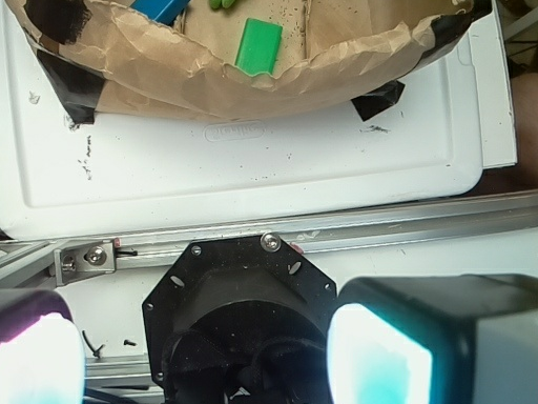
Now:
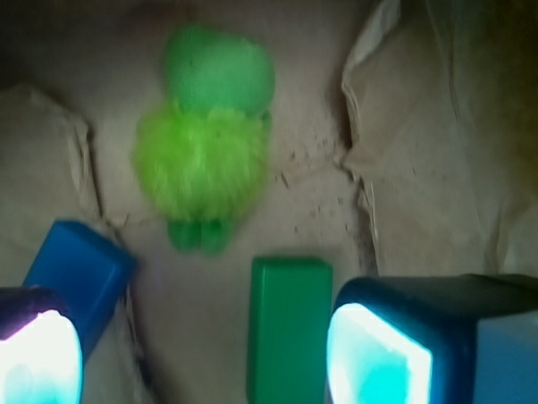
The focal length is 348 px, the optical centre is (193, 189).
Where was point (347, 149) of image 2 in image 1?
out of view
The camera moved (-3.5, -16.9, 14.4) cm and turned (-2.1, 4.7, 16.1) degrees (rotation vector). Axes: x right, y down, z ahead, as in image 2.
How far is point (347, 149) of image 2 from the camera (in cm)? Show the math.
Same point in image 1: out of view, so can't triangulate
Estimated depth ~ 11.6 cm
